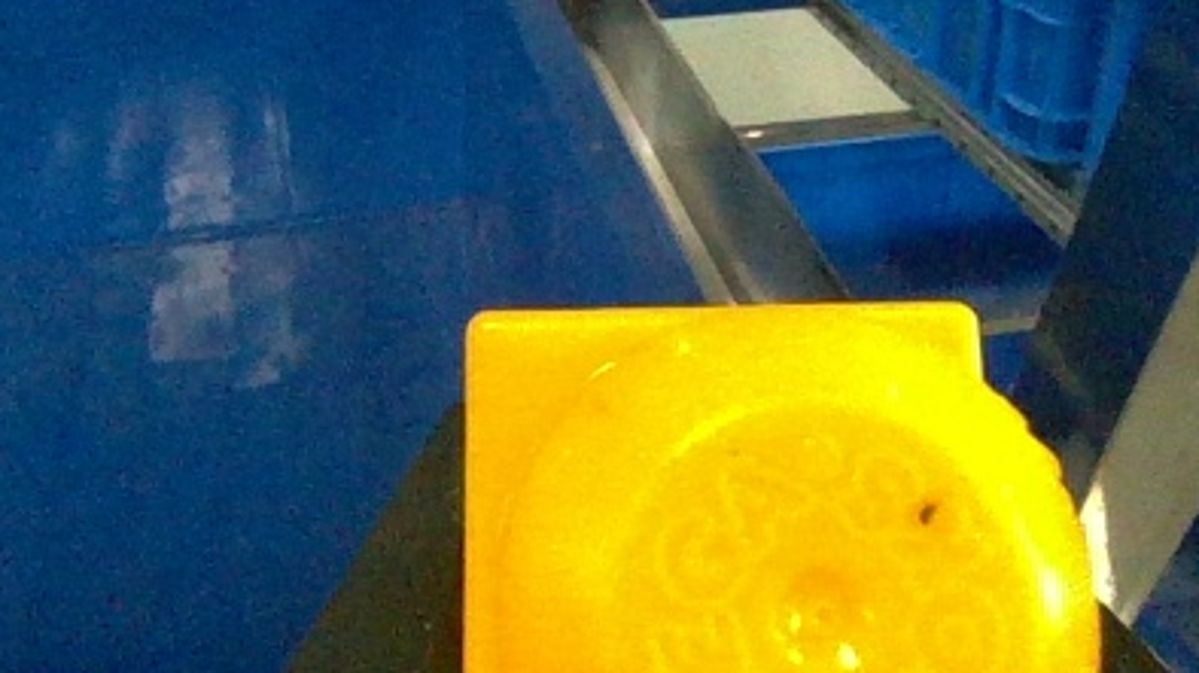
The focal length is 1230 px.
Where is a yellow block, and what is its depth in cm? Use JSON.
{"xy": [777, 613], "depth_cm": 6.1}
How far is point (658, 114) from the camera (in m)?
0.790
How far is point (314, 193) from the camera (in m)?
0.613
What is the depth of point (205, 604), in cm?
43.7
